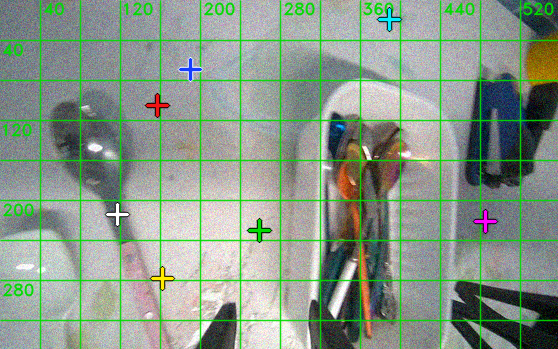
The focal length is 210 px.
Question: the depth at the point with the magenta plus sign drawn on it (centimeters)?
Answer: I'd estimate 34.4 cm.

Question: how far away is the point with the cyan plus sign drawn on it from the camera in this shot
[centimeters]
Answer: I'd estimate 28.0 cm.

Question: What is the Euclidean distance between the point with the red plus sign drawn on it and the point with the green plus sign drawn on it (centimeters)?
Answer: Approximately 14.0 cm.

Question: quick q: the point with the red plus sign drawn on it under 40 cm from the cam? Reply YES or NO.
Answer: YES.

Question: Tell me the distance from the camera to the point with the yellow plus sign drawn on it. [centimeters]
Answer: Its depth is about 17.1 cm.

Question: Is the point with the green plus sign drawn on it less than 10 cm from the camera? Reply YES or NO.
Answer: NO.

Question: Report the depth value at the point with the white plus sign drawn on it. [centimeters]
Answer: The point with the white plus sign drawn on it sits about 16.1 cm away.

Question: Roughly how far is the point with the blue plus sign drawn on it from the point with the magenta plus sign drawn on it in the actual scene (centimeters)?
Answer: The distance is about 47.1 cm.

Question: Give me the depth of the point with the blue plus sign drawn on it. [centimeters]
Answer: Looks like 18.9 cm.

